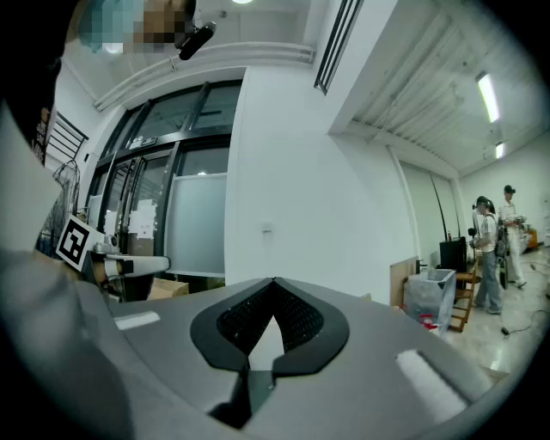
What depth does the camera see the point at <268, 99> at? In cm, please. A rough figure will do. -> I'd say 151 cm.
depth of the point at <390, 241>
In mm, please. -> Estimated at 1196 mm.
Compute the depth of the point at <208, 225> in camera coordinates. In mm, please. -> About 1403 mm from the camera.
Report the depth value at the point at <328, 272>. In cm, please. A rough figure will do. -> Somewhere near 107 cm.
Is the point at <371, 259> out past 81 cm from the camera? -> Yes.
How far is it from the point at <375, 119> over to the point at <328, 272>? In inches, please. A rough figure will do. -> Somewhere around 85 in.
